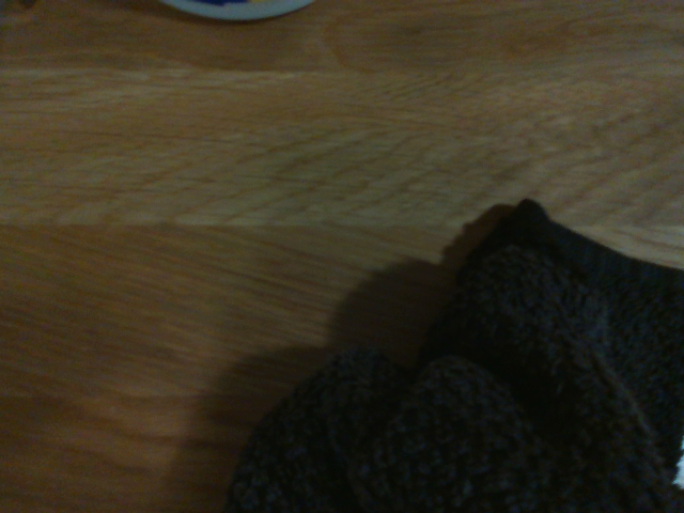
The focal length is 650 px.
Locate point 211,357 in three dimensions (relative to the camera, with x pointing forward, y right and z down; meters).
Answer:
(0.181, -0.037, 0.030)

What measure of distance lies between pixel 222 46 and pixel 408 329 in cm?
10.2

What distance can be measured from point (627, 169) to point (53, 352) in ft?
0.567

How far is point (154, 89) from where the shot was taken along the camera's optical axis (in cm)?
19.5

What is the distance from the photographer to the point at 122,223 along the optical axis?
187 millimetres

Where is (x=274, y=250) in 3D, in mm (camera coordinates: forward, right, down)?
(187, -20, 0)

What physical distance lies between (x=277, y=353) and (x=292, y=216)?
0.040 m

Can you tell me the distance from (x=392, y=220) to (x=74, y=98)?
0.101 metres

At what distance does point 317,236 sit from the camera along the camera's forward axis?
7.41 inches

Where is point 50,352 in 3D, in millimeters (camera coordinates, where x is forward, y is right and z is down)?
(180, -81, 28)

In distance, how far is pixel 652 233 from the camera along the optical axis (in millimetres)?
190

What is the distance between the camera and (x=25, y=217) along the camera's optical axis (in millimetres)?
187

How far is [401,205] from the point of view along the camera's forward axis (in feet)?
0.625

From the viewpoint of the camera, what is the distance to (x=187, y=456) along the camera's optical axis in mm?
176

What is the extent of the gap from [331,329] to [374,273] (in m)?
0.020

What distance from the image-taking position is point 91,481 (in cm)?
17.4

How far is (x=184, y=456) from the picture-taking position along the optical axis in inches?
6.92

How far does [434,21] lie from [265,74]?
5.5 cm
